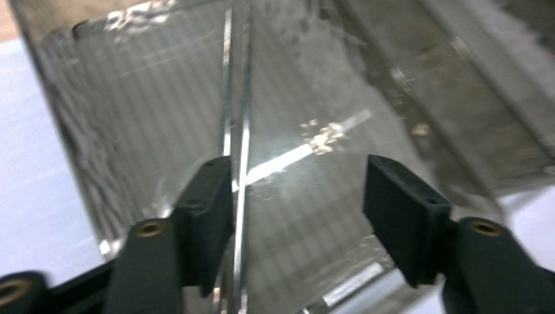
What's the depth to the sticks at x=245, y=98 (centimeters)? Depth: 21.4 cm.
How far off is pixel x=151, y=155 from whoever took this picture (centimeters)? I'd estimate 19.0 cm.
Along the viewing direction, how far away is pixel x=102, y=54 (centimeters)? 21.2 cm from the camera.
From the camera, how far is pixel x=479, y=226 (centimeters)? That's 6.7 cm.
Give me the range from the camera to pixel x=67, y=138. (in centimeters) Estimated at 11.2 cm.
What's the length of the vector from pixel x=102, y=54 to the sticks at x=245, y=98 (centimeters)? Roughly 11.3 cm.
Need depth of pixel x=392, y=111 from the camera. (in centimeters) I'd estimate 22.8 cm.
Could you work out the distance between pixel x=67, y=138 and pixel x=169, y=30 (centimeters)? approx 14.8 cm
